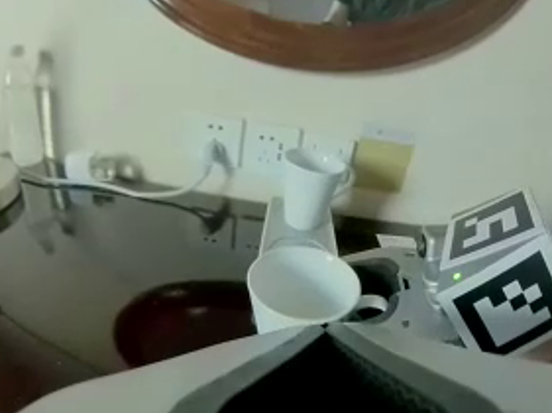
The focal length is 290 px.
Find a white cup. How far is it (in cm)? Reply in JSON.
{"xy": [317, 177], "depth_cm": 35.6}
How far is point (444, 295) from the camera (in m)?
0.136
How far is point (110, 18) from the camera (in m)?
0.400
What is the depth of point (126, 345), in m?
0.227
